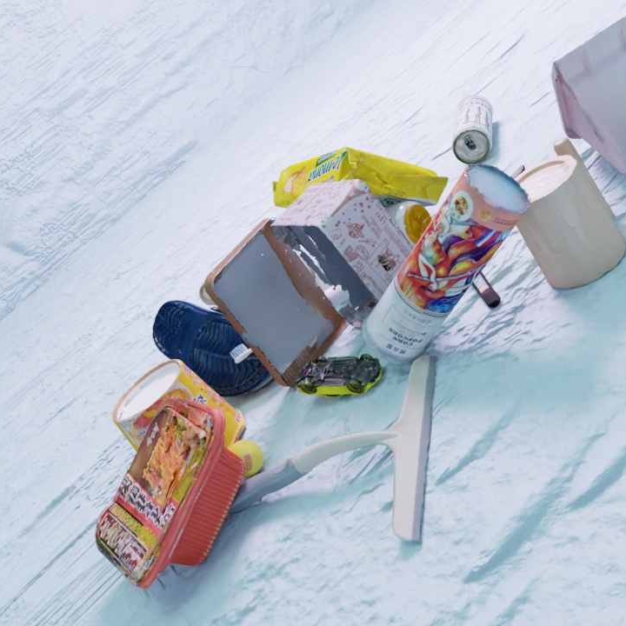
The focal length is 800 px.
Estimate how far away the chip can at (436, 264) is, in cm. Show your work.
Edges: (507, 174), (378, 351)
True span across the line of sight ~ 21.6 cm
Span in the image = sqrt((507 - 378)**2 + (351 - 174)**2) = 219 px
Depth = focal length * true span / span in the image = 800 * 21.6 / 219 = 78.9 cm
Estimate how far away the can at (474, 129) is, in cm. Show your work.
Edges: (476, 94), (470, 164)
True span across the line of sight ~ 10.6 cm
Span in the image = sqrt((476 - 470)**2 + (164 - 94)**2) = 70 px
Depth = focal length * true span / span in the image = 800 * 10.6 / 70 = 121.1 cm
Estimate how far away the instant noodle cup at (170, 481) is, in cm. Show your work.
Edges: (221, 411), (129, 581)
True span across the line of sight ~ 20.1 cm
Span in the image = sqrt((221 - 129)**2 + (581 - 411)**2) = 193 px
Depth = focal length * true span / span in the image = 800 * 20.1 / 193 = 83.3 cm
